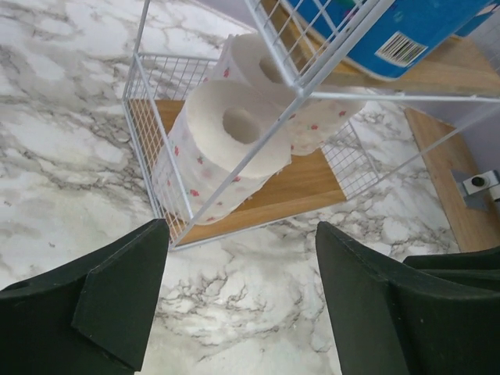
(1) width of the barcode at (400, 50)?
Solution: 14 mm
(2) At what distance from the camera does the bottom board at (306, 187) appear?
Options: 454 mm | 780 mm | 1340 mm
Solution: 454 mm
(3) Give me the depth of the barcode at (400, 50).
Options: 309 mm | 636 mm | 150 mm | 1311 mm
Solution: 150 mm
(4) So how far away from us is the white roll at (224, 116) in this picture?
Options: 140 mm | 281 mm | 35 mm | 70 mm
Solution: 281 mm
